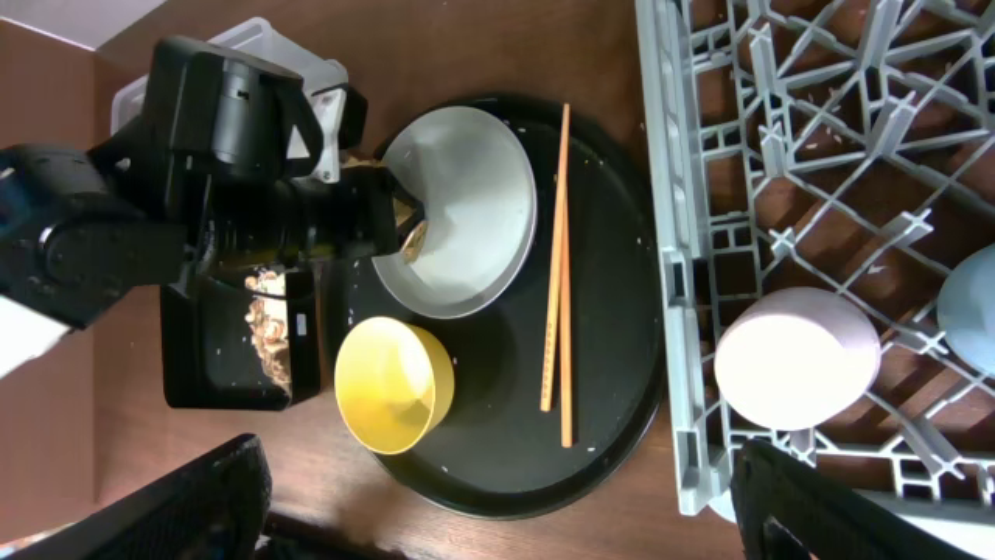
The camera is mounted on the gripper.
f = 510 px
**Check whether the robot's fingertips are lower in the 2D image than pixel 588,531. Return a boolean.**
False.

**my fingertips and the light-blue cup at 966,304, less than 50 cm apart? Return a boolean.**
True

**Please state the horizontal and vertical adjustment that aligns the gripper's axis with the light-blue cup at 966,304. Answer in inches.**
8.7 in to the right, 1.5 in down.

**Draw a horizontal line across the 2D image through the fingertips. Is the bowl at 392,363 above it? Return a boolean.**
True.

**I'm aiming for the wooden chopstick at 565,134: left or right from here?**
Right.

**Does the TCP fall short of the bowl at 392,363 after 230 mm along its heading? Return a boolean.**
True

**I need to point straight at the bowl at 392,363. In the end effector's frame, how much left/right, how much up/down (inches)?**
3.9 in to the left, 8.1 in down.

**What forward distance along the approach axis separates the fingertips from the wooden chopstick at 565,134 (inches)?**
Approx. 12.8 in.

